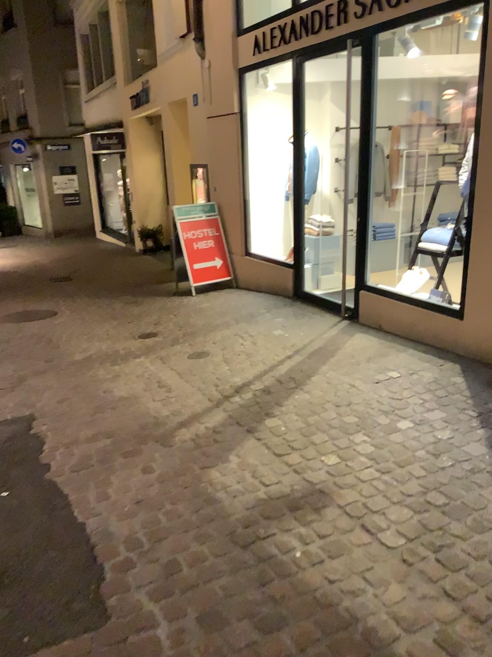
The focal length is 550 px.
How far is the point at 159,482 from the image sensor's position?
264cm

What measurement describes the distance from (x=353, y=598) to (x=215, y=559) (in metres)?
0.53

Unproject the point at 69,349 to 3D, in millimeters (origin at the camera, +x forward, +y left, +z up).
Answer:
(4969, 1602, -253)

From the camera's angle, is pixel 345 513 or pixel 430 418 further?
pixel 430 418

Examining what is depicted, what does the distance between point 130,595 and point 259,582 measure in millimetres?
451

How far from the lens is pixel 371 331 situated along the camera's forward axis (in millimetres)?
4855

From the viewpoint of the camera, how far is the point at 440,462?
267cm

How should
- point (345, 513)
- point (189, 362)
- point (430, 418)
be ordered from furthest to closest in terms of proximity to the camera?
point (189, 362)
point (430, 418)
point (345, 513)

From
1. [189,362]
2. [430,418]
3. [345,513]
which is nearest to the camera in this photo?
[345,513]

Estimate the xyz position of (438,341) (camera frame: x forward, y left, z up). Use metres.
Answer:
(4.31, -1.53, -0.16)

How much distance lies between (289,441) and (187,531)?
2.97 ft

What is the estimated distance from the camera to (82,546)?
7.17 feet

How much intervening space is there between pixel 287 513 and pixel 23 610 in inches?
42.0

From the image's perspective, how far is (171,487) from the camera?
2594mm

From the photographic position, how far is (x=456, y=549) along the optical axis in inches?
80.3

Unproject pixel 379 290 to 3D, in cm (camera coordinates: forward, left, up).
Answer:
(494, -122, 28)

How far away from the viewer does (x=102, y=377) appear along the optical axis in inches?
165

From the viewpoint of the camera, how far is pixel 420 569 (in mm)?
1951

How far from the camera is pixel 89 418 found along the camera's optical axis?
3434mm

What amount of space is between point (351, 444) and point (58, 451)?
160cm

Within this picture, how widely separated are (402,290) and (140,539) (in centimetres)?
335

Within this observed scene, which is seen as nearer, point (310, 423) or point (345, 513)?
point (345, 513)
